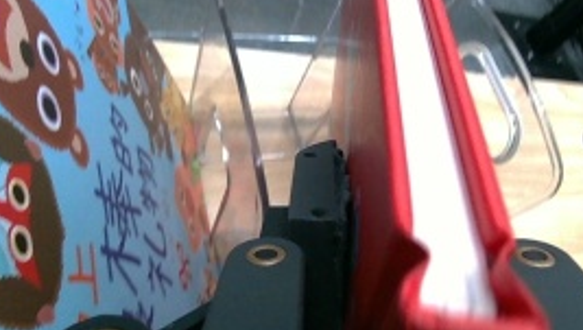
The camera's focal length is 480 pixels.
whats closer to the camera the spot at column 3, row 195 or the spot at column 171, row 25 spot at column 3, row 195
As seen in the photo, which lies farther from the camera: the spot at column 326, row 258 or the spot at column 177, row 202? spot at column 177, row 202
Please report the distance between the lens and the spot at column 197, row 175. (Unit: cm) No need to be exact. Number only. 31
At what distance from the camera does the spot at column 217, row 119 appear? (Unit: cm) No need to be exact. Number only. 28
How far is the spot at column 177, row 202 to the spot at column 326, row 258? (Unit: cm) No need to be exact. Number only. 17
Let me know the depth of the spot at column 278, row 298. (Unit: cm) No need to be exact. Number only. 7
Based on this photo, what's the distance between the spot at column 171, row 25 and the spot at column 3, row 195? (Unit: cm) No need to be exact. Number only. 20
